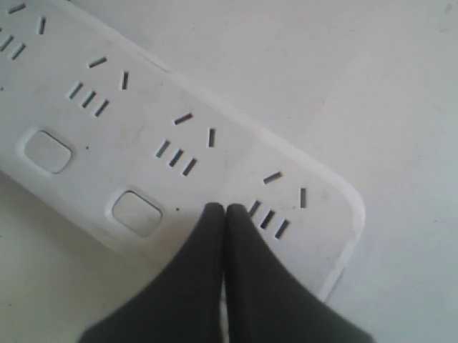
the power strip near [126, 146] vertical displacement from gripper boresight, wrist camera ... Up by 2.7 centimeters
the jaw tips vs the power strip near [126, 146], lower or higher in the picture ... Lower
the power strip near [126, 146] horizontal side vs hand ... Left
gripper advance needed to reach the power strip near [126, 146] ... 3.3 centimeters
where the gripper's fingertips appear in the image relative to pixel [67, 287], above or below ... Above
